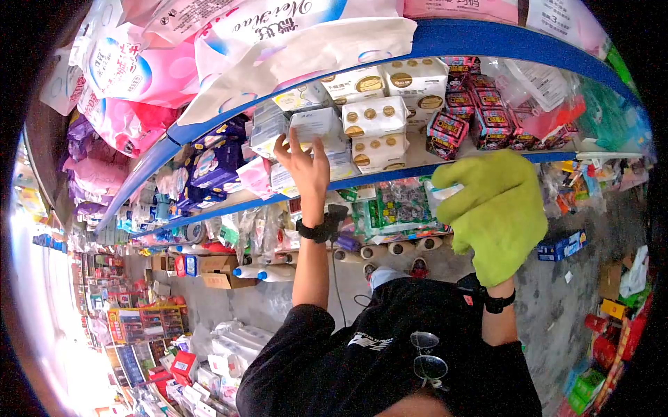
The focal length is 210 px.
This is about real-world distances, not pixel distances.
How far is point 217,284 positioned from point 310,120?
166.0cm

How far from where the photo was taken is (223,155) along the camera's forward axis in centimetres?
49.1

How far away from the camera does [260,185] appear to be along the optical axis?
516 mm

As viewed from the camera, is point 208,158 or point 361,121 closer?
point 361,121

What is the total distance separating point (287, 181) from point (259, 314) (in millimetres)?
1601

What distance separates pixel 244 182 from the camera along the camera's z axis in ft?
1.650

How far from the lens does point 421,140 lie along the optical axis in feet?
1.461

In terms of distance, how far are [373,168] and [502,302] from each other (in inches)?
14.73

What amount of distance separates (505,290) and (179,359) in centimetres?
188.1

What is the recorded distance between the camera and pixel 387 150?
0.408 m

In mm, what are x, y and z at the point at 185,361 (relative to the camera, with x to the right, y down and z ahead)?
(-1123, 1068, 995)

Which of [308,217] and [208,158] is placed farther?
[208,158]

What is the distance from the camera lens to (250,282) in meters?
1.537

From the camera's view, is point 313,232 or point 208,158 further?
point 208,158

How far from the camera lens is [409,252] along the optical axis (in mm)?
1293

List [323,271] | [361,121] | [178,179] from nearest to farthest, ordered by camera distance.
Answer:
[361,121] → [323,271] → [178,179]

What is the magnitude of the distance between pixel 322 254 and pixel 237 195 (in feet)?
1.299

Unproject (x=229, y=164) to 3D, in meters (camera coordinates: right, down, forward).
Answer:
(-0.289, -0.141, 0.508)

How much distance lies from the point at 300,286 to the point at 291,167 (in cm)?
22.6

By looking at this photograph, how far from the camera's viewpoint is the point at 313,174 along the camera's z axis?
0.350m

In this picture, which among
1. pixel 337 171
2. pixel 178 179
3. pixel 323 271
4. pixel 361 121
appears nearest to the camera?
pixel 361 121

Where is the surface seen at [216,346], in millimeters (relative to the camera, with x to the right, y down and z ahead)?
(-935, 1001, 1225)

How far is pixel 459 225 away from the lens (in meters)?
0.318
